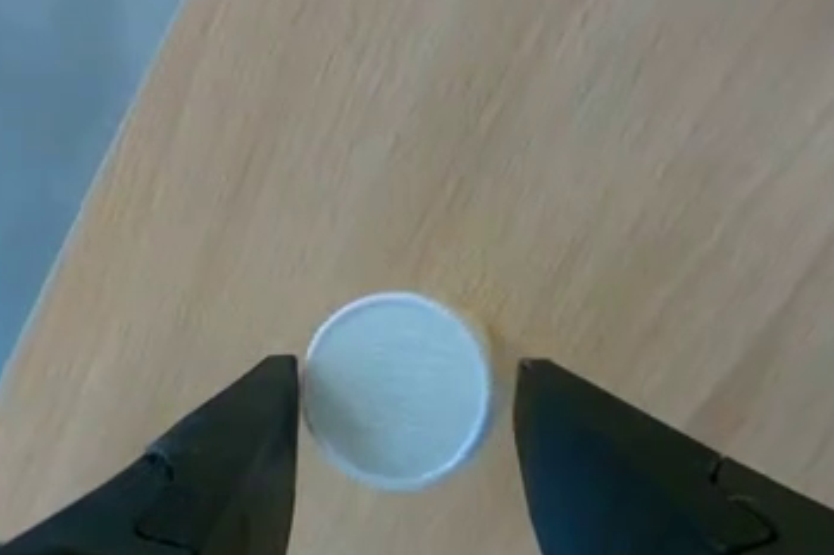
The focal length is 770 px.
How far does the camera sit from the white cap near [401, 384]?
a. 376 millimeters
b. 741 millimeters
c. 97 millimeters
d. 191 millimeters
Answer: c
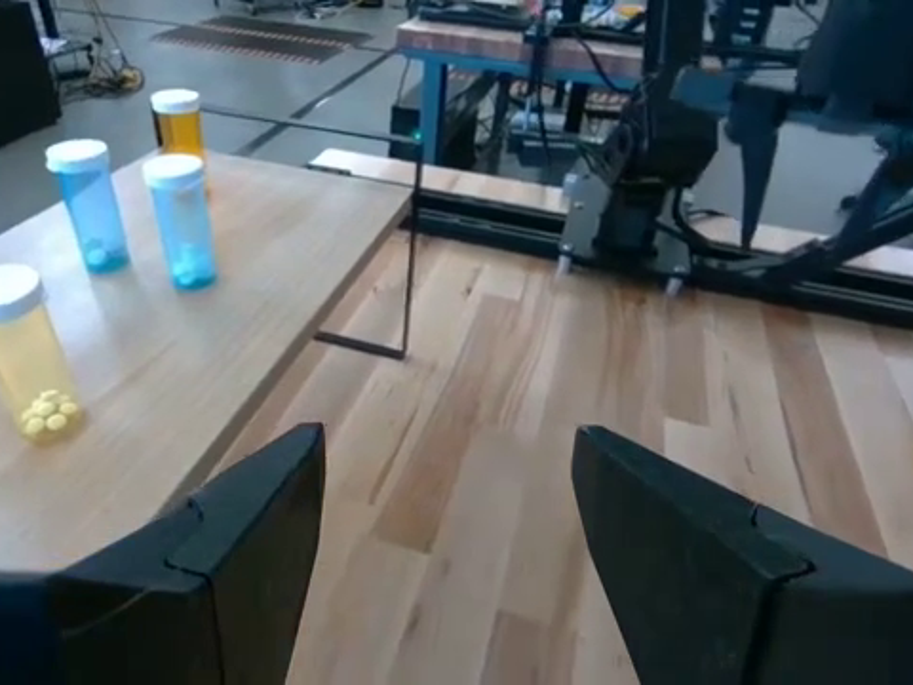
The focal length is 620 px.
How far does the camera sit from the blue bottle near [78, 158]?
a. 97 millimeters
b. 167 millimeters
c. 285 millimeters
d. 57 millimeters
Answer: c
